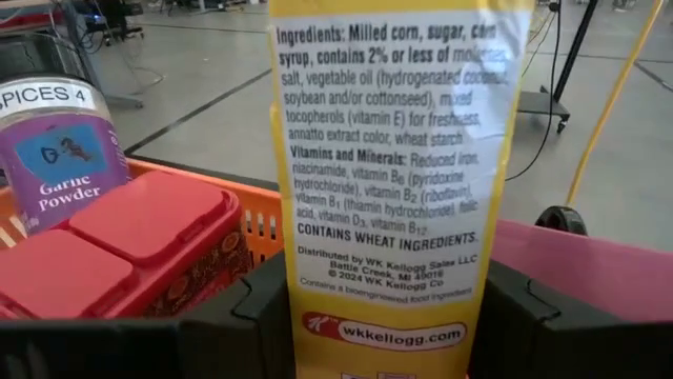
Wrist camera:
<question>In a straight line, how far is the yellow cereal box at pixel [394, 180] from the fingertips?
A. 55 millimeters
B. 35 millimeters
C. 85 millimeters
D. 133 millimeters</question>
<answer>A</answer>
